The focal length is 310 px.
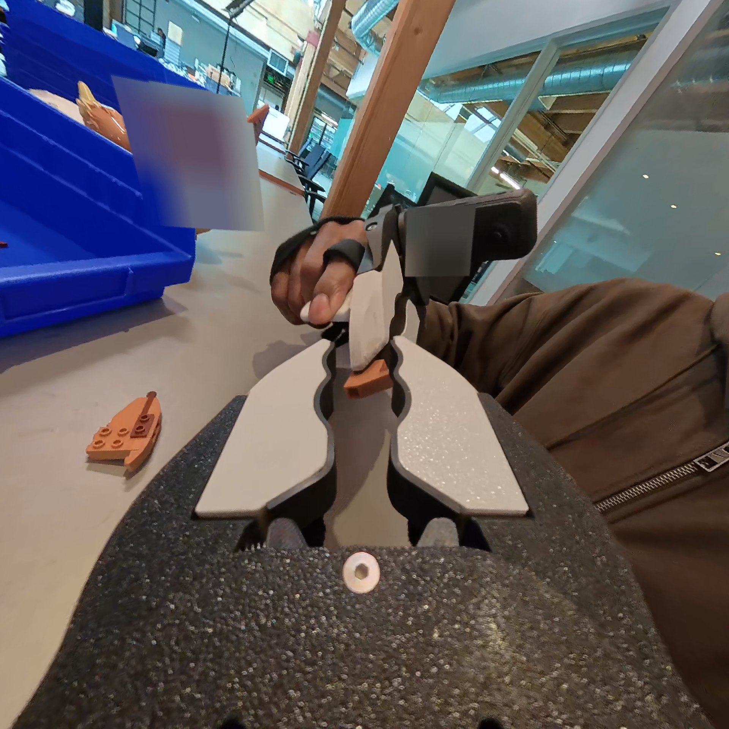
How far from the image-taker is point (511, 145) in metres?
4.091

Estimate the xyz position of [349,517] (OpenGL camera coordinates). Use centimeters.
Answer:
(-1.0, -10.2, -20.4)

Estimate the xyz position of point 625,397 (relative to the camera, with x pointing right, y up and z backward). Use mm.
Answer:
(238, -30, -278)

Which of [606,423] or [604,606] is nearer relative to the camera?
[604,606]

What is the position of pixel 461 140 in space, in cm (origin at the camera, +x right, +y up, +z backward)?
(110.9, 255.3, -348.3)

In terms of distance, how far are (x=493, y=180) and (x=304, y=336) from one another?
4779 millimetres

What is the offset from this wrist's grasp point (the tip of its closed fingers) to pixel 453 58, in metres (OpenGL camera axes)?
(1.047, 3.603, -3.464)

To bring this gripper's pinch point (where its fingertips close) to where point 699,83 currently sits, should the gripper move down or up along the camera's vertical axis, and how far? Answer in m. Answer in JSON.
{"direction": "up", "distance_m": 1.457}

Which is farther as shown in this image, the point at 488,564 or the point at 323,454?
the point at 323,454

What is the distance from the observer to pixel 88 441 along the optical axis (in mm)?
168

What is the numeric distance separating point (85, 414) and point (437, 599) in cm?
21.8

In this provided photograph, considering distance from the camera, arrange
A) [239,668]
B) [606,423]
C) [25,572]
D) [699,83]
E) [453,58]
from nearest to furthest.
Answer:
[239,668], [25,572], [606,423], [699,83], [453,58]

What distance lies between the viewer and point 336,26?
4352 millimetres

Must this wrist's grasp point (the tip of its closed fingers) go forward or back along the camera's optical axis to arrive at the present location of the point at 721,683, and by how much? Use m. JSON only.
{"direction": "forward", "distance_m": 0.027}

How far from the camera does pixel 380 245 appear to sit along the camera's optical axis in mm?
174

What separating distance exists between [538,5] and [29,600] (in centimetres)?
413.2

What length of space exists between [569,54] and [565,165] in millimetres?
2087

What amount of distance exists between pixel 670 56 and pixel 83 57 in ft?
8.261

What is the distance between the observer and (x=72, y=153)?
26.5 centimetres

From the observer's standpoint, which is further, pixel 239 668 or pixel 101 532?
pixel 101 532

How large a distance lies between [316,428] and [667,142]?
8.450 feet

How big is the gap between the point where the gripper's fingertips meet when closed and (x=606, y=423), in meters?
0.260

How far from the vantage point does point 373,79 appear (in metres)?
1.401

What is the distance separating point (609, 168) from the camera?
71.80 inches

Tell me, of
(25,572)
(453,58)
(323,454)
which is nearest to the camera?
(323,454)

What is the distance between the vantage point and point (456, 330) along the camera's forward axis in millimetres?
438

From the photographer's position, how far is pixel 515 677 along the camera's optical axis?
0.040 meters
